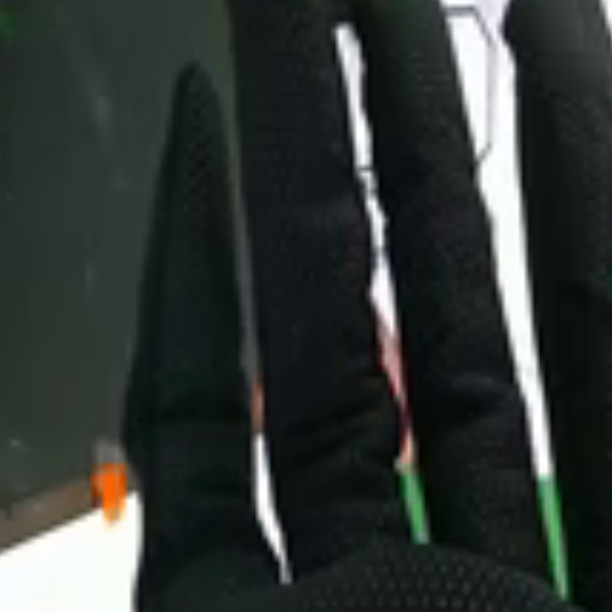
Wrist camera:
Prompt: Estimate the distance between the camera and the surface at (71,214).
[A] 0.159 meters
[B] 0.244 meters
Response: [B]

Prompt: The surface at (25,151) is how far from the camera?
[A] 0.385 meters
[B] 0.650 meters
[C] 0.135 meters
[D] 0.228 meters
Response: [D]

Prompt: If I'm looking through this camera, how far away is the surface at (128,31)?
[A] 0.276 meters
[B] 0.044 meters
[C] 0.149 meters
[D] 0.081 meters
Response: [A]

